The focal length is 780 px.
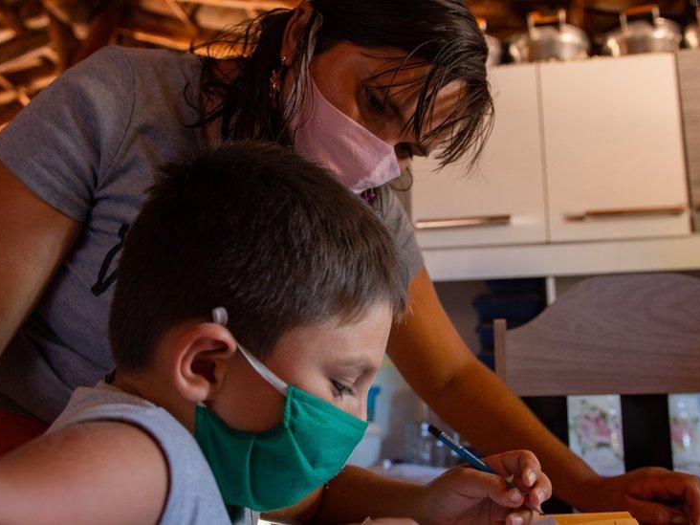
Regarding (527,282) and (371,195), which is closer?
(371,195)

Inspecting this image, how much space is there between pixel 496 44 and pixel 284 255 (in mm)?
2465

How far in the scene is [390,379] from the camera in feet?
9.54

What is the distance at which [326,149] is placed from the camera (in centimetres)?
96

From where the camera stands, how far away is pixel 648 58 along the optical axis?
2717 mm

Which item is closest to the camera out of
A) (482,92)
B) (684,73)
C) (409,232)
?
(482,92)

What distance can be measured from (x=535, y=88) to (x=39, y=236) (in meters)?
2.26

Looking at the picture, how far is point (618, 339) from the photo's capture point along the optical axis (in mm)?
1490

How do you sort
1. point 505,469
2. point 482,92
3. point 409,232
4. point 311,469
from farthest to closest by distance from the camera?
point 409,232 → point 482,92 → point 505,469 → point 311,469

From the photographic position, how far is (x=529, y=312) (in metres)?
2.70

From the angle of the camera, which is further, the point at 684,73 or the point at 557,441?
the point at 684,73

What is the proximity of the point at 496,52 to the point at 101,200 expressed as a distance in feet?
7.46

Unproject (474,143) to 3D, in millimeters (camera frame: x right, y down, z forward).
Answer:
(175, -166, 1091)

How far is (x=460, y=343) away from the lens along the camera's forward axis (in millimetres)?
1237

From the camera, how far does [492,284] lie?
2780 mm

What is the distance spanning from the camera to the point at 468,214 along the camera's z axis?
2.73 m

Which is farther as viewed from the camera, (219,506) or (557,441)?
(557,441)

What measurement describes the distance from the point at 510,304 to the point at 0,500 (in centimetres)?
240

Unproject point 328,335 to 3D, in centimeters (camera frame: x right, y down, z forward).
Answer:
(-2, 6, 65)

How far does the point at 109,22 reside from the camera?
486 cm

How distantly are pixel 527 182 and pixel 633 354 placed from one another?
4.31ft

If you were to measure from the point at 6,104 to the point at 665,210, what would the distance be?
5546 millimetres

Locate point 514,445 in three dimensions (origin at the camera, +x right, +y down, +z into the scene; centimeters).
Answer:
(23, 26, 111)
